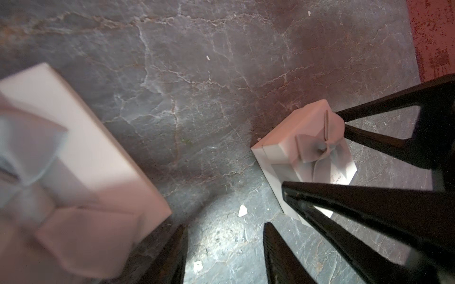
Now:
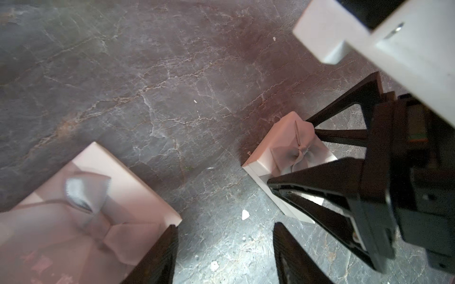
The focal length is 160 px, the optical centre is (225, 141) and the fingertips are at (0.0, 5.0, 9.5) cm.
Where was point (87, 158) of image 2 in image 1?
[27, 88]
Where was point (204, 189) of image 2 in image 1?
[200, 172]
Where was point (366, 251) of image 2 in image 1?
out of view
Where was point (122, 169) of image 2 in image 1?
[91, 122]
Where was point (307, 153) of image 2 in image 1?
[332, 152]
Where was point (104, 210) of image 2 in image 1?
[46, 180]
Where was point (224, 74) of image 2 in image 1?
[248, 35]
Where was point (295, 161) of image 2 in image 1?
[319, 157]
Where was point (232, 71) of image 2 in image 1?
[258, 34]
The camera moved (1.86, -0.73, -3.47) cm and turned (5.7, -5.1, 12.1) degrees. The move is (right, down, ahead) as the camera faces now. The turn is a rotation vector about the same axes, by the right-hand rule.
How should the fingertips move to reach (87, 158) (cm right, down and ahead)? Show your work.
In image 1: (27, 88)
Lens distortion: small
Corrected for the turn = (27, 88) rotated by (-5.7, 5.1, -12.1) degrees = (58, 145)
Shift in x = 58 - 87 = -29 px
Pixels from centre = 58 - 225 = -167 px
Depth = (focal length · move right - pixels from centre · move ahead) / shift = (160 · 1.86 - (-167) · (-3.47)) / (-29) = (297.6 - 579.49) / (-29) = -281.89 / (-29) = 9.7 cm
Right of the camera = (x - centre x) · depth / focal length = (87 - 225) · 9.7 / 160 = -8.4 cm
Down from the camera = (y - centre y) · depth / focal length = (158 - 141) · 9.7 / 160 = 1.0 cm
From the fingertips = (right, down, depth) - fingertips = (-8.4, 1.0, 9.7) - (0.0, 5.0, 9.5) = (-8.4, -4.0, 0.2) cm
Between the fingers? no
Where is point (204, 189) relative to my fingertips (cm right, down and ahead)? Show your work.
In image 1: (200, 172)
Lens distortion: small
Corrected for the turn = (200, 172) rotated by (-5.7, 5.1, -12.1) degrees = (223, 192)
Shift in x = 223 - 204 = 19 px
Pixels from centre = 223 - 225 = -2 px
Depth = (focal length · move right - pixels from centre · move ahead) / shift = (160 · 1.86 - (-2) · (-3.47)) / 19 = (297.6 - 6.94) / 19 = 290.66 / 19 = 15.3 cm
Right of the camera ≈ -2.0 cm
Down from the camera ≈ 4.3 cm
From the fingertips = (right, down, depth) - fingertips = (-2.0, 4.3, 15.3) - (0.0, 5.0, 9.5) = (-2.0, -0.7, 5.8) cm
Between the fingers? no
